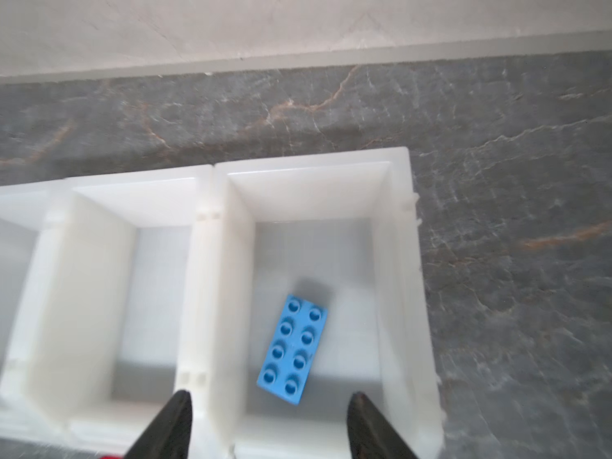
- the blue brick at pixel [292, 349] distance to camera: 196 millimeters
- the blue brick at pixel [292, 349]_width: 32 millimeters
